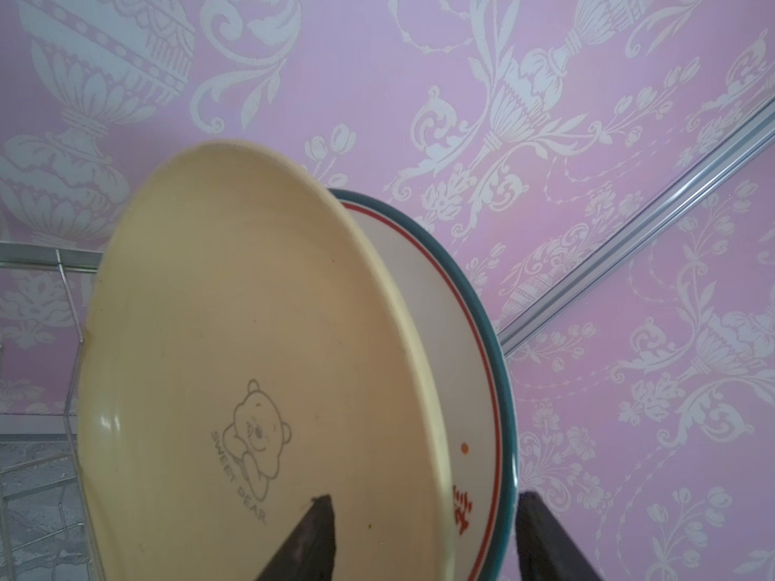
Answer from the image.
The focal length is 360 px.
how far ahead of the gripper tips is the yellow plate seen at x=261, y=437 along its axis Approx. 0.045 m.
Is the arm lined up on the yellow plate seen at x=261, y=437, give or take 0.04 m? (yes/no) No.
